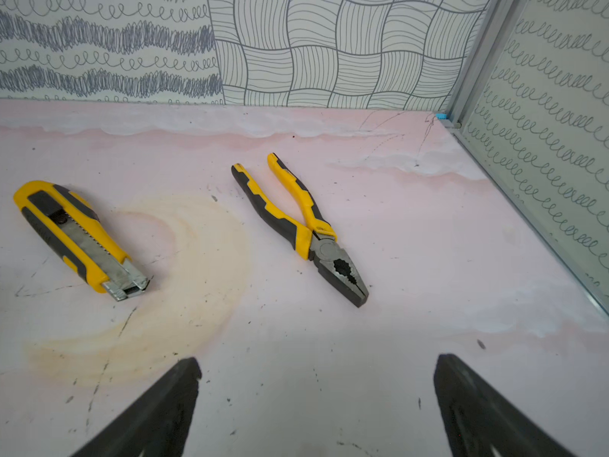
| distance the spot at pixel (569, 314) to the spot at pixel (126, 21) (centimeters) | 57.6 |
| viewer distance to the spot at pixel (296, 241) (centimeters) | 20.8 |
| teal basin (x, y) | Not in this picture. |
